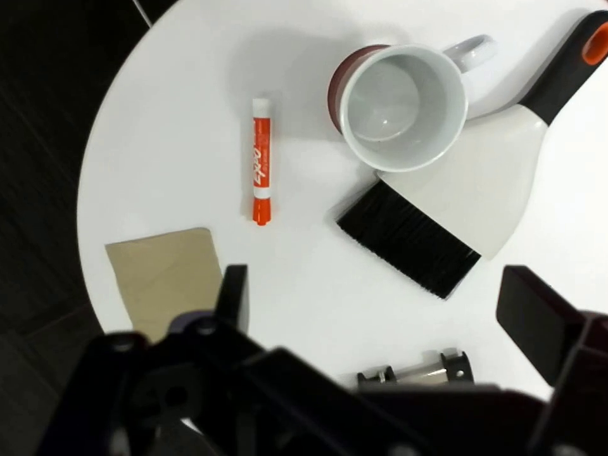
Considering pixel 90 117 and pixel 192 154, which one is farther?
pixel 90 117

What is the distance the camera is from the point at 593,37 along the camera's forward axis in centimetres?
41.8

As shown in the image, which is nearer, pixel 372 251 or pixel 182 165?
pixel 182 165

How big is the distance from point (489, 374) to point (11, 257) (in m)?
1.18

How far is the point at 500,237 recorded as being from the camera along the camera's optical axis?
47.7 centimetres

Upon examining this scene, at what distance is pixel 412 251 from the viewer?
0.47m

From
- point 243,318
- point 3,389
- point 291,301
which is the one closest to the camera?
point 243,318

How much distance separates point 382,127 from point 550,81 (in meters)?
0.15

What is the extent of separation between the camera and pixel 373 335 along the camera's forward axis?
20.86 inches

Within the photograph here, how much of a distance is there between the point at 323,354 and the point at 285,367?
17.97 inches

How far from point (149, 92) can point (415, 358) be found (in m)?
0.41

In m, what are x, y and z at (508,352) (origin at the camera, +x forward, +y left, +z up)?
(0.558, -0.240, -0.147)

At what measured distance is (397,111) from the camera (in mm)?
434

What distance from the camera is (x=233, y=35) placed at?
1.315 ft

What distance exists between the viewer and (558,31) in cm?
43.0

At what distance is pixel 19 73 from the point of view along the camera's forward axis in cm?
104.2

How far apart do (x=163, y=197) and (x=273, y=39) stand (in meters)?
0.18

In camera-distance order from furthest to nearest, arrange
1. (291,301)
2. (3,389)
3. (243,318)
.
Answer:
(3,389), (291,301), (243,318)

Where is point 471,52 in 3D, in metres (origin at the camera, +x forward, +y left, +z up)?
(0.348, -0.123, 0.129)

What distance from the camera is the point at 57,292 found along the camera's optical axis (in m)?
1.25

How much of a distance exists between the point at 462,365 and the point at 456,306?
72mm

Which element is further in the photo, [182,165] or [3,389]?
[3,389]

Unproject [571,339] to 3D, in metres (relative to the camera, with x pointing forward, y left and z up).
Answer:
(0.124, -0.070, -0.029)
